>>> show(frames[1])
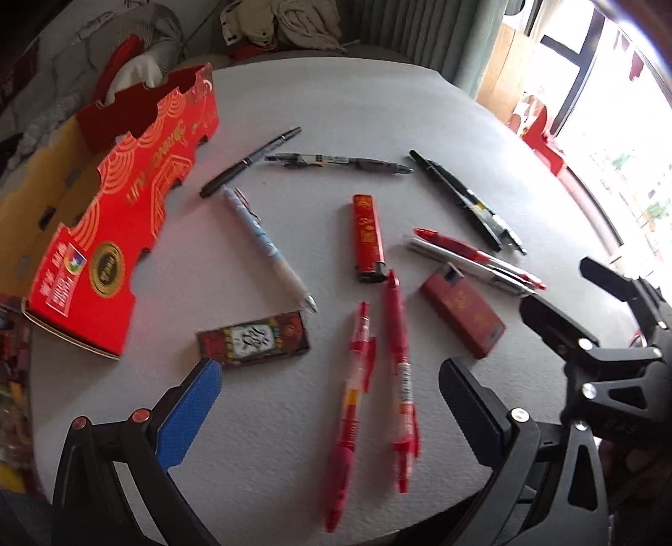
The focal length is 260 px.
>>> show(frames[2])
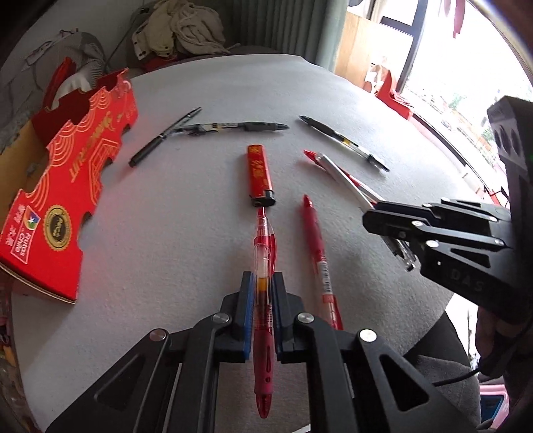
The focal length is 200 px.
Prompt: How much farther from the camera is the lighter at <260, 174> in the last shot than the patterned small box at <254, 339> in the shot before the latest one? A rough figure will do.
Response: 4 cm

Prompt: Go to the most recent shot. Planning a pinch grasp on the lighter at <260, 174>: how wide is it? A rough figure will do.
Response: ~2 cm

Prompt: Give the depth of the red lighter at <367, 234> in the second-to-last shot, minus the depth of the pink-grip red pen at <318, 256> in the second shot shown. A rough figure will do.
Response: 4 cm

